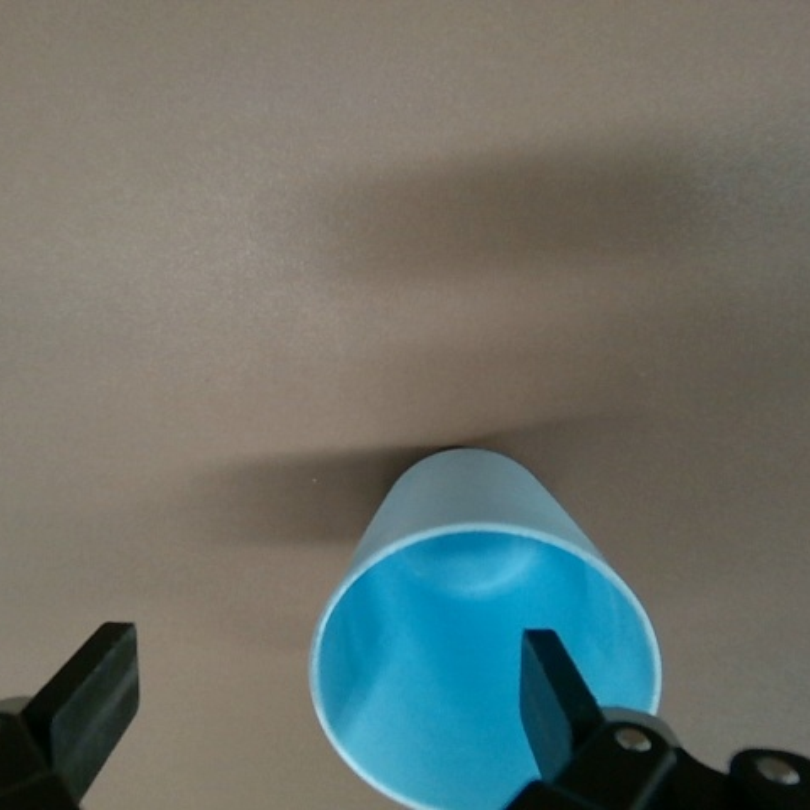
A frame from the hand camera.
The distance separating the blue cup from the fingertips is 0.076 m.
